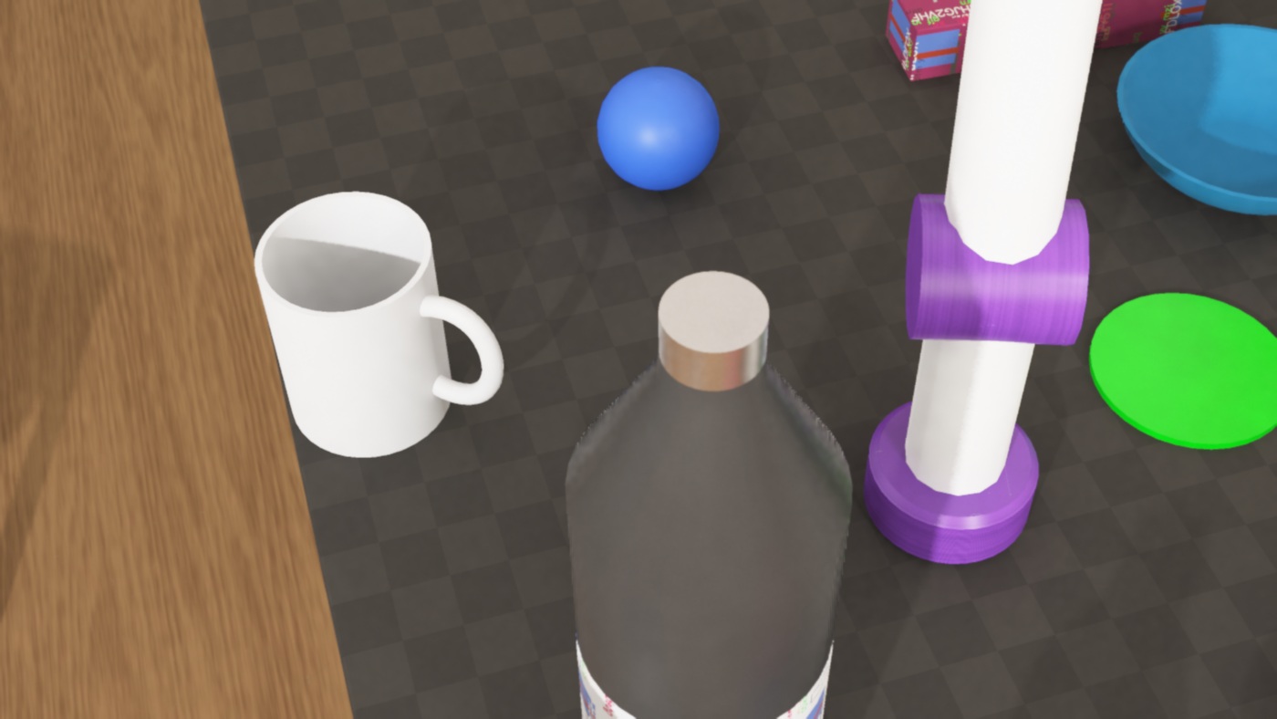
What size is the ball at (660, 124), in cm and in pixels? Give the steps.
Physical span ≈ 6.5 cm
Opposite edges: (624, 179), (692, 77)
Span in the image = √((692 − 624)² + (179 − 77)²) = 123 px
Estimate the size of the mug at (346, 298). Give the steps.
Physical span ≈ 12.6 cm
Opposite edges: (292, 209), (428, 433)
Span in the image = √((428 − 292)² + (433 − 209)²) = 262 px
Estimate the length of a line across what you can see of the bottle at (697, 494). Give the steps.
Physical span ≈ 8.6 cm
Opposite edges: (565, 494), (851, 494)
Span in the image = 851 − 565 = 286 px
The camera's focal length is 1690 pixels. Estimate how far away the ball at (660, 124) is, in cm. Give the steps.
Depth = focal length × physical span / span in the image = 1690 × 6.5 / 123 = 89.3 cm
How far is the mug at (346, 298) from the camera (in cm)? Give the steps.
Depth = focal length × physical span / span in the image = 1690 × 12.6 / 262 = 81.3 cm
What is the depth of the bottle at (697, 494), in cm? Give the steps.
Depth = focal length × physical span / span in the image = 1690 × 8.6 / 286 = 50.8 cm
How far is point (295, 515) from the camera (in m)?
1.926
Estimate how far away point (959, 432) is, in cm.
72.6
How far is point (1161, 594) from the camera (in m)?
0.764
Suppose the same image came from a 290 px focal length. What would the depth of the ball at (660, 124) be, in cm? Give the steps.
Depth = focal length × physical span / span in the image = 290 × 6.5 / 123 = 15.3 cm
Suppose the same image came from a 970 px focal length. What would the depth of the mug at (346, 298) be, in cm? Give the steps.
Depth = focal length × physical span / span in the image = 970 × 12.6 / 262 = 46.6 cm
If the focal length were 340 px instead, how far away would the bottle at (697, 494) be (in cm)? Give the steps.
Depth = focal length × physical span / span in the image = 340 × 8.6 / 286 = 10.2 cm
